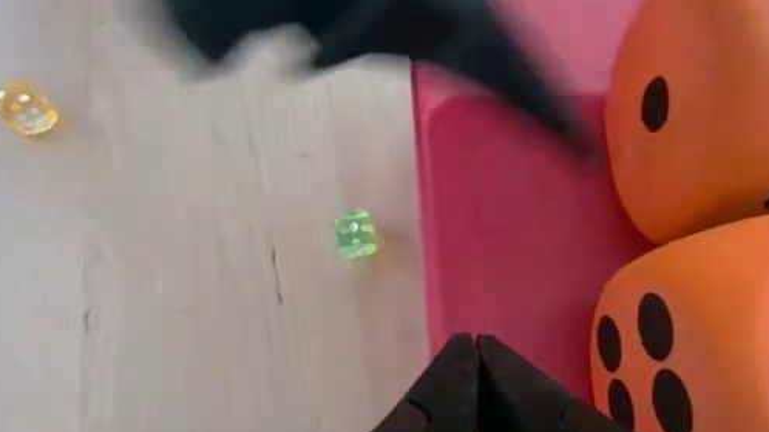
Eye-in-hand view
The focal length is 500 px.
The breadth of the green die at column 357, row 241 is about 14 mm.
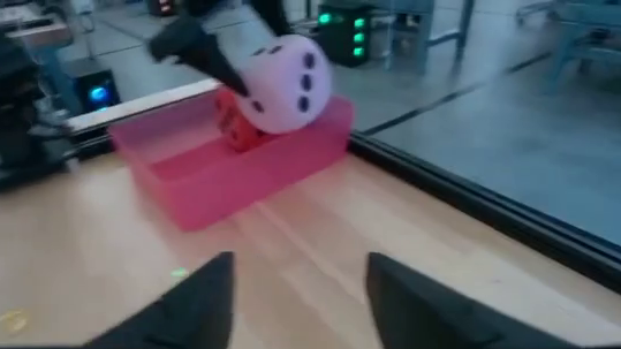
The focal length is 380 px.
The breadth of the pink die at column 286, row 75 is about 106 mm.
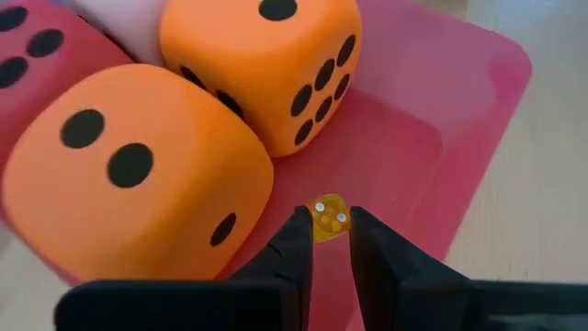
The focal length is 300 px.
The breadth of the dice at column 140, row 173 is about 96 mm.
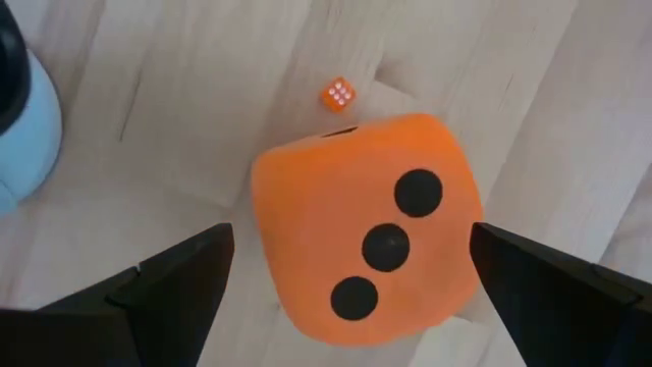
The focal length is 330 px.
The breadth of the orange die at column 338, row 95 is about 16 mm.
